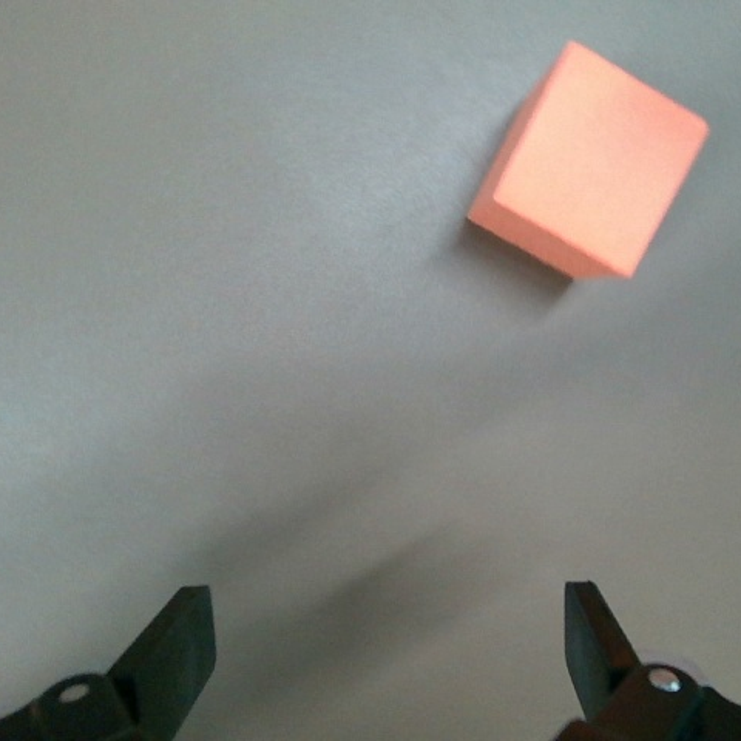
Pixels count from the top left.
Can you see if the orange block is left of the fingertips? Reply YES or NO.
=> NO
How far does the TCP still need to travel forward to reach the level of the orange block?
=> About 60 mm
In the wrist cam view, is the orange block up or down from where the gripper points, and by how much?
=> Up by 129 mm
